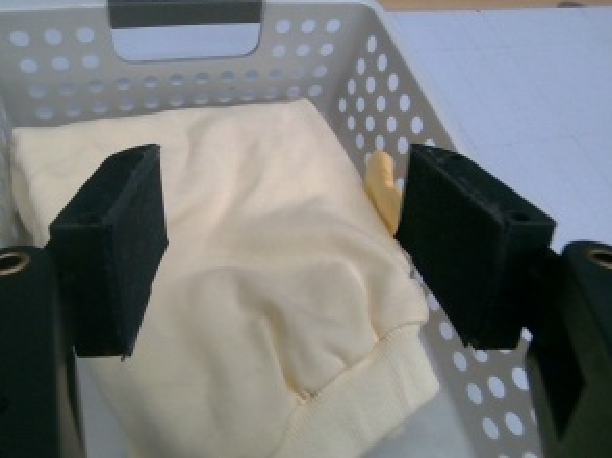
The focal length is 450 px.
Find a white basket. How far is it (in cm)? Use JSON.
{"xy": [38, 69], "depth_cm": 22.8}
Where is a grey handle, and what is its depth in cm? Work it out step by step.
Position in the image: (209, 7)
Edge pixels: (109, 11), (261, 6)
Size in pixels = √((261 − 109)² + (11 − 6)²) = 152 px
Physical size ≈ 7.6 cm
Distance = focal length × physical size / size in pixels = 450 × 7.6 / 152 = 22.5 cm
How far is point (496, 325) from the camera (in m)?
0.083
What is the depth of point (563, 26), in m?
0.421
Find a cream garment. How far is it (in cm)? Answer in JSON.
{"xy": [277, 369], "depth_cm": 16.4}
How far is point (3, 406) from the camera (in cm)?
4.9
